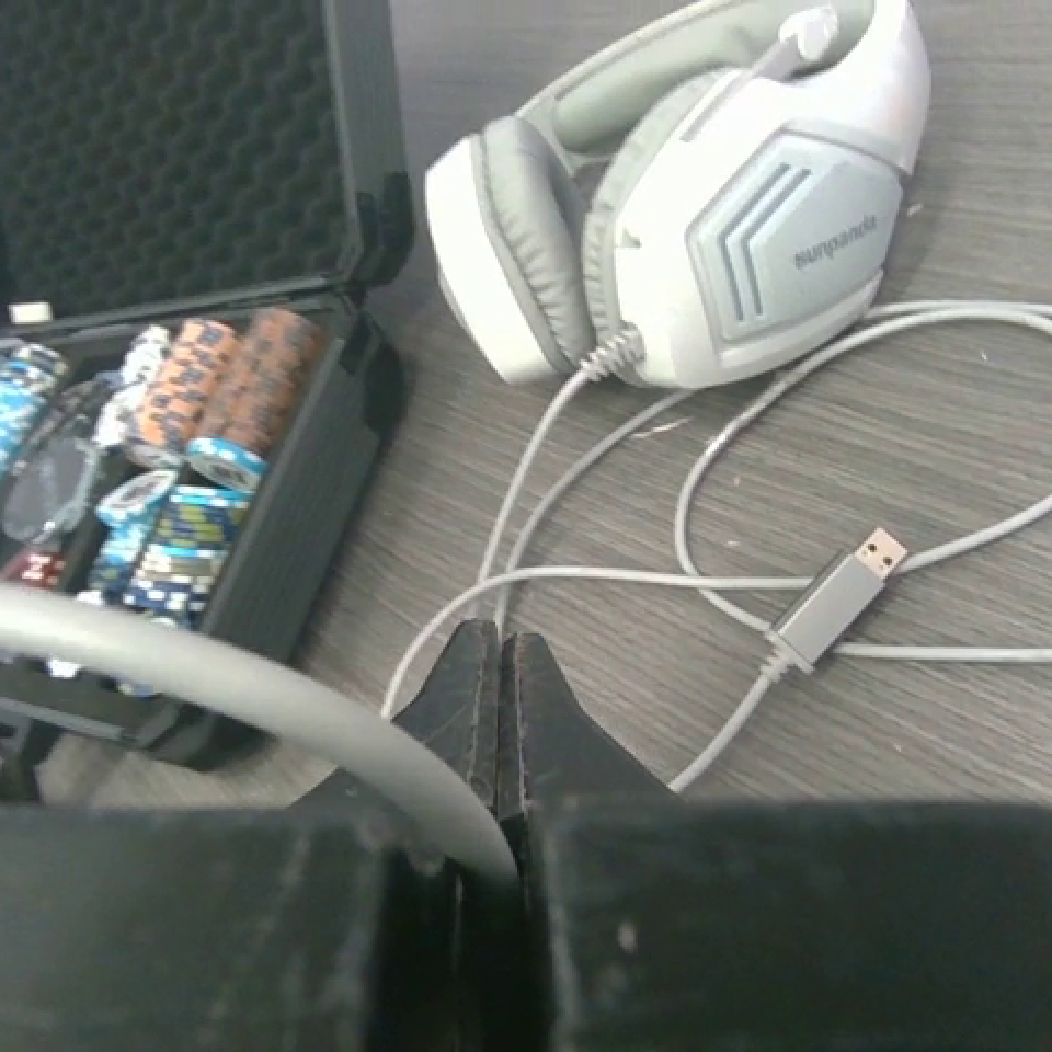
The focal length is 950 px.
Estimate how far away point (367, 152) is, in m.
0.414
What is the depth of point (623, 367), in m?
0.304
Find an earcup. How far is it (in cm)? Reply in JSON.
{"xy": [676, 104], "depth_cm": 29.7}
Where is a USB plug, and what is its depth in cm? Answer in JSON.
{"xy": [812, 625], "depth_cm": 27.9}
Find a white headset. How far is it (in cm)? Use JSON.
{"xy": [719, 257], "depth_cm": 28.4}
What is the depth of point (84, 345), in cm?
53.3
